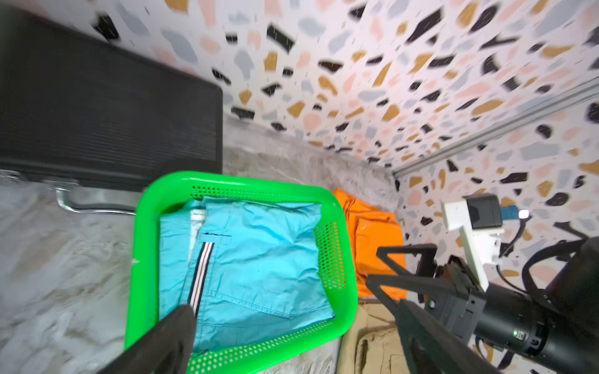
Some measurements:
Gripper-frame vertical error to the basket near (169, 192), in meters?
0.046 m down
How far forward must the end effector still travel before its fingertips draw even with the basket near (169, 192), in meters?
approximately 0.194 m
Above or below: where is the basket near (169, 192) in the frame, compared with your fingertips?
above
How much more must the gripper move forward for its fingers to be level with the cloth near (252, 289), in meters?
approximately 0.189 m
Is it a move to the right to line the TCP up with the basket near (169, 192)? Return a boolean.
false
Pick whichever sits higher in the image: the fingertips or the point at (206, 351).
the fingertips
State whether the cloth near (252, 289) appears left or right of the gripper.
left
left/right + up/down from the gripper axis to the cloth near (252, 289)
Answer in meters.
0.076 m left, 0.219 m down
